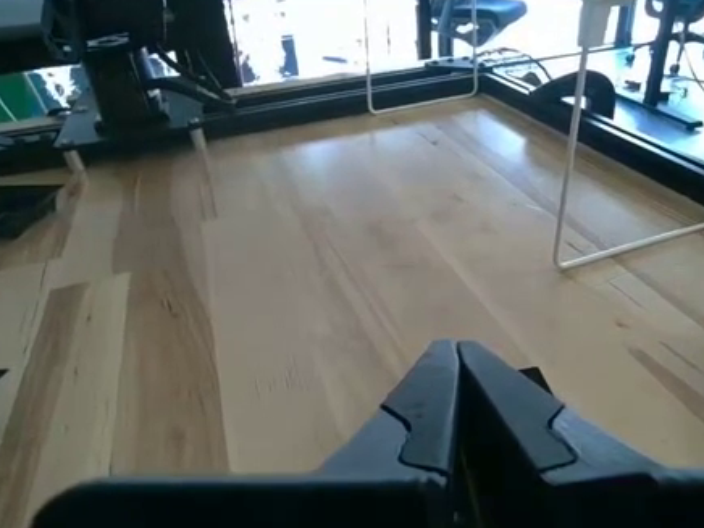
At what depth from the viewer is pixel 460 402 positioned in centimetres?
8.4

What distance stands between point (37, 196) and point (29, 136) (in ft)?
0.401

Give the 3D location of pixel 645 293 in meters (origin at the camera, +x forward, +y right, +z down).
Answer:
(0.261, 0.156, 0.015)

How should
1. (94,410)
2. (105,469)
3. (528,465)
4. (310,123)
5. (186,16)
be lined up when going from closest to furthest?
(528,465) → (105,469) → (94,410) → (310,123) → (186,16)

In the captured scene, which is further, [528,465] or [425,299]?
[425,299]

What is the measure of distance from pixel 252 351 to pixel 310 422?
5.7 cm

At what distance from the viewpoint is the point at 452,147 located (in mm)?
456

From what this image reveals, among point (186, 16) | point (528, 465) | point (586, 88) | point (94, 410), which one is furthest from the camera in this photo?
point (186, 16)

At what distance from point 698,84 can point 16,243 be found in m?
3.860

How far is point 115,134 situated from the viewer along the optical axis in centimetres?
49.8

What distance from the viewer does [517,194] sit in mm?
370

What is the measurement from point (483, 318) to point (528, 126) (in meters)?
0.294

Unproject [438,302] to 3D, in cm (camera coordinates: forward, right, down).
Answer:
(27.6, 4.7, 2.1)

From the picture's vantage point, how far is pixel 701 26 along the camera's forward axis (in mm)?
3427

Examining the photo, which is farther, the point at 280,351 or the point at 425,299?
the point at 425,299

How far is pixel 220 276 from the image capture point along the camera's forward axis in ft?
1.058

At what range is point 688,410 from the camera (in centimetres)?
19.6

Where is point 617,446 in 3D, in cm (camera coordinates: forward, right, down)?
(6.0, 3.2, 2.2)

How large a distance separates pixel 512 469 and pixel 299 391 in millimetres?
178

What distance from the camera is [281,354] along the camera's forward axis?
0.257 meters

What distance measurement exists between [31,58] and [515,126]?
28.76 inches

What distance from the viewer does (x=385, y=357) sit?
0.246 metres
